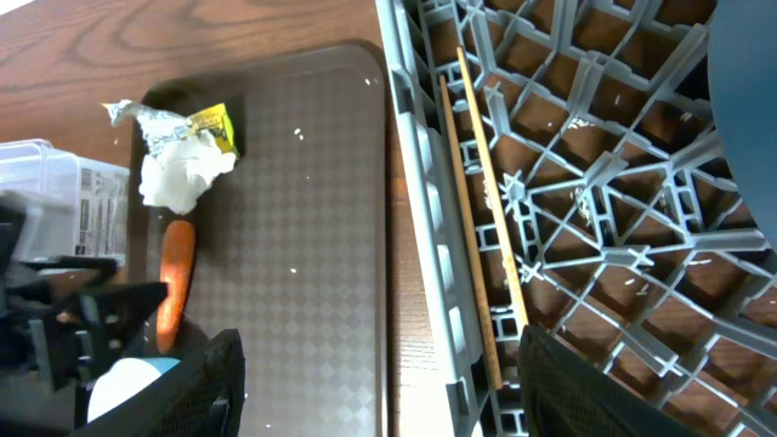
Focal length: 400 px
Q1. is it lined up with the chopstick at (481, 298) within 50 mm or not
A1. No.

Q2. What forward distance along the gripper's pointing direction separates the fingertips from the chopstick at (481, 298)? In millimeters, please. Reply in plain English.
A2. For the fingertips to be even with the chopstick at (481, 298), the arm must advance 166 mm.

